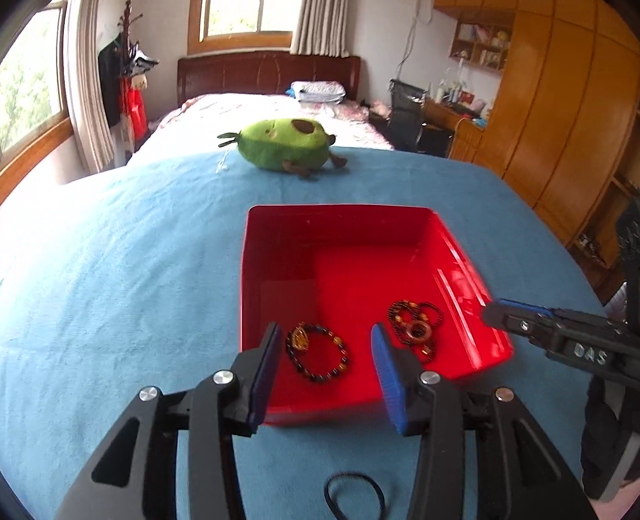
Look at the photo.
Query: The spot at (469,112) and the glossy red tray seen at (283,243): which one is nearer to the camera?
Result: The glossy red tray seen at (283,243)
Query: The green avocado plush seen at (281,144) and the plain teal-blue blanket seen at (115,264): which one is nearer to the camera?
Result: The plain teal-blue blanket
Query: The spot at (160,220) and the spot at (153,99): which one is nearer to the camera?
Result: The spot at (160,220)
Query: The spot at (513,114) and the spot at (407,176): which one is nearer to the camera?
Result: The spot at (407,176)
